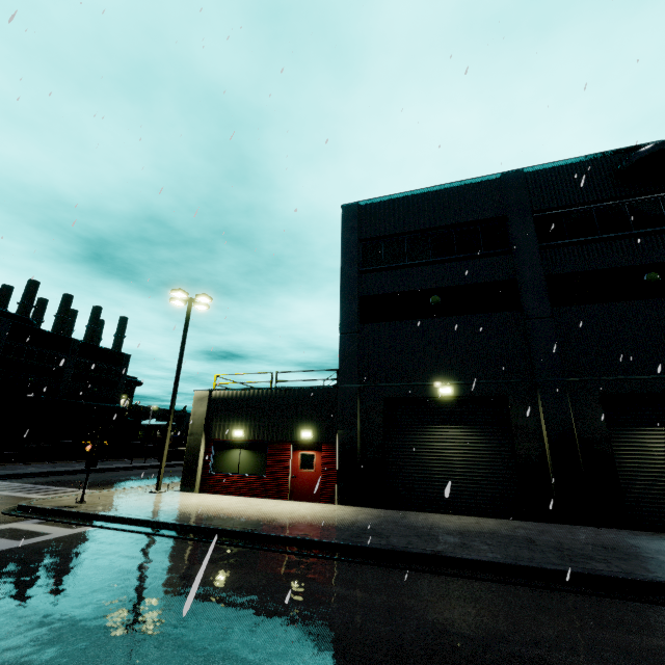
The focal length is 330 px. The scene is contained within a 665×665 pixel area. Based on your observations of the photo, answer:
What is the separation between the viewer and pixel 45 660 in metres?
4.16

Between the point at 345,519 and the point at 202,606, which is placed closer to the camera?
the point at 202,606

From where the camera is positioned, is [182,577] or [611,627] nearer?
[611,627]

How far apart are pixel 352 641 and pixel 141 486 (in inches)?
663

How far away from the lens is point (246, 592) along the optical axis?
6.16 meters

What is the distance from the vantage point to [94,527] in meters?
10.4

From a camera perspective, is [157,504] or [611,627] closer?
[611,627]

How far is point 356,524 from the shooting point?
34.5ft

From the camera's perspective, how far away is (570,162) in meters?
15.2

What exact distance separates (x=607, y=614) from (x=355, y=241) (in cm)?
1552

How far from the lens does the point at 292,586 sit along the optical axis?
6.48 meters

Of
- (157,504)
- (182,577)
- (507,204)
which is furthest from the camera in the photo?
(507,204)

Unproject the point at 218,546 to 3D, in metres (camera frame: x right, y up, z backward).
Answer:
(-3.03, -5.69, -8.86)

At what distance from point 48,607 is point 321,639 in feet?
15.0

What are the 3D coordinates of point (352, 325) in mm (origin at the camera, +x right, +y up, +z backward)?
(973, 324, -15961)

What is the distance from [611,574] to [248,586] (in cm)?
728

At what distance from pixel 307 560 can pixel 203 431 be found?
10.6m

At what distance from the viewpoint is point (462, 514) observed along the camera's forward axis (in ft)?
41.6

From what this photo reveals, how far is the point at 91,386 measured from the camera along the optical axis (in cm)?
4659

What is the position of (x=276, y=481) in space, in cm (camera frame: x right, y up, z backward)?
(-251, -672, -1499)

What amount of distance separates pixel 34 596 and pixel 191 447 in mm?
11099

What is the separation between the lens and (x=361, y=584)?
21.8 feet

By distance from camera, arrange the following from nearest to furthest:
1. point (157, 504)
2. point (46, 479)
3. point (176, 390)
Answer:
point (157, 504)
point (176, 390)
point (46, 479)
